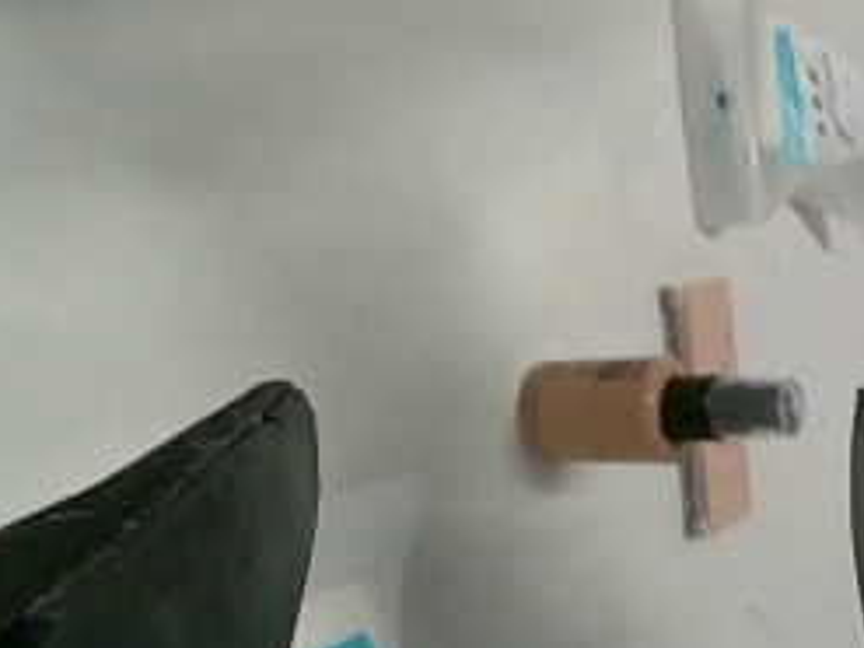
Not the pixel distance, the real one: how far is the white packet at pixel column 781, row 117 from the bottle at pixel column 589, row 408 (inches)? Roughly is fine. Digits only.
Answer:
8
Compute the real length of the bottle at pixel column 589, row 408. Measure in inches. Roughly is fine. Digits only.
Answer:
4
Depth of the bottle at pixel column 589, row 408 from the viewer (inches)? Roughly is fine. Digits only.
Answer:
18
